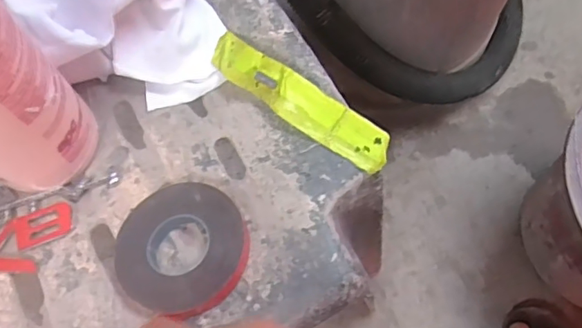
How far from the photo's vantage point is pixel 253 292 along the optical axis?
31.7cm

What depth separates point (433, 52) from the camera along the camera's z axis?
66.3 centimetres

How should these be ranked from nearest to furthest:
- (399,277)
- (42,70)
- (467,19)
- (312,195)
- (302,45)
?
(42,70) < (312,195) < (302,45) < (467,19) < (399,277)

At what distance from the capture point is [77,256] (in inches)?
13.61

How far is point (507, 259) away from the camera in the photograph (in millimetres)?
710

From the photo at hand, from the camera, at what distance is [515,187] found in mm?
739

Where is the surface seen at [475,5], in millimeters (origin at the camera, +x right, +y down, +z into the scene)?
(203, -174, 580)

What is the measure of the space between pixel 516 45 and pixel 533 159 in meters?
0.172

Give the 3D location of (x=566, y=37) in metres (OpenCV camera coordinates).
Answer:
(0.431, -0.198, 0.824)

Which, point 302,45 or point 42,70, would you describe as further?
point 302,45

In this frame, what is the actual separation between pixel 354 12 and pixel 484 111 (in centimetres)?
29.3

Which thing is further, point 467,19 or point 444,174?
point 444,174

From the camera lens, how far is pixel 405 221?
735mm

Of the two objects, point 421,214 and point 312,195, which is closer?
point 312,195

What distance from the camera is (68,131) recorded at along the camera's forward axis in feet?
1.097

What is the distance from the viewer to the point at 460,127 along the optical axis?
0.771 metres

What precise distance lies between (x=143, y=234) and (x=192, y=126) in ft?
0.282

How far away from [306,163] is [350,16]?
1.066 feet

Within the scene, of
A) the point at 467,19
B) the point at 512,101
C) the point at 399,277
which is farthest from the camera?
the point at 512,101

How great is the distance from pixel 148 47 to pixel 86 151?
0.087 metres

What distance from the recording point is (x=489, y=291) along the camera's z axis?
0.698 meters

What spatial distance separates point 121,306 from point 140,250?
36 mm

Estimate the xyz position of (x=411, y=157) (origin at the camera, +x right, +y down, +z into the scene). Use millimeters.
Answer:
(176, -10, 769)
